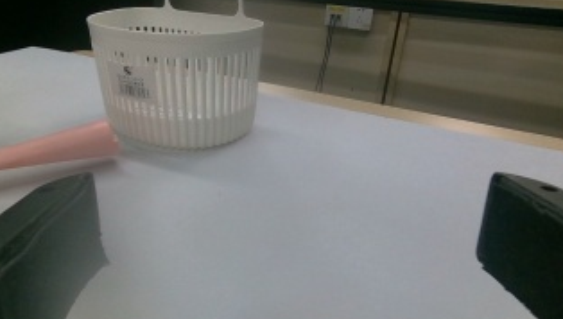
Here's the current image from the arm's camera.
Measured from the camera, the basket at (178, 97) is 31 cm away.
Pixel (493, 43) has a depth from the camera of 135 cm.
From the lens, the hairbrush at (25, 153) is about 27 cm away.
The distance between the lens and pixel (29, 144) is 27 cm.
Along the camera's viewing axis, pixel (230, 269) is 22 cm out.
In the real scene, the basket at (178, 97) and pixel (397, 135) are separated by 22 cm, point to point.
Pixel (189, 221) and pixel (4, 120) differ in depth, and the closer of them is pixel (189, 221).
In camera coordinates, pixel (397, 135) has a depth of 40 cm.
